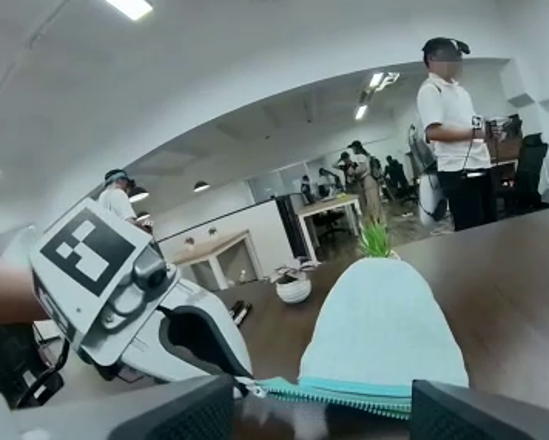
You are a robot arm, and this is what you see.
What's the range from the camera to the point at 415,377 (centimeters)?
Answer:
13.1 centimeters
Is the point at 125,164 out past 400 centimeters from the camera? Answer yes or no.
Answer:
no
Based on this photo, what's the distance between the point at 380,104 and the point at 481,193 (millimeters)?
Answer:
4227 millimeters
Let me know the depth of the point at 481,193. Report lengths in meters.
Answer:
1.063 meters
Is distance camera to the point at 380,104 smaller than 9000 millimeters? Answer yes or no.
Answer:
yes
